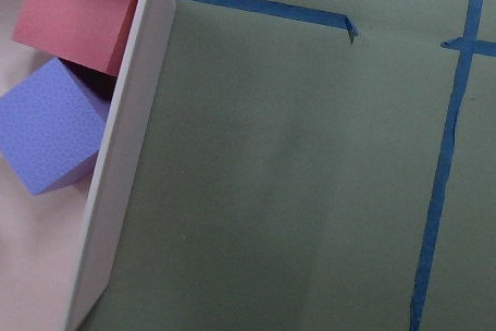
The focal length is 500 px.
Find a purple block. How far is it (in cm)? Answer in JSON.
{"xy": [47, 124], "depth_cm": 30.2}
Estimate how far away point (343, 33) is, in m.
0.363
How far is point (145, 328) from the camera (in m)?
0.362
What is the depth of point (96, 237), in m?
0.288
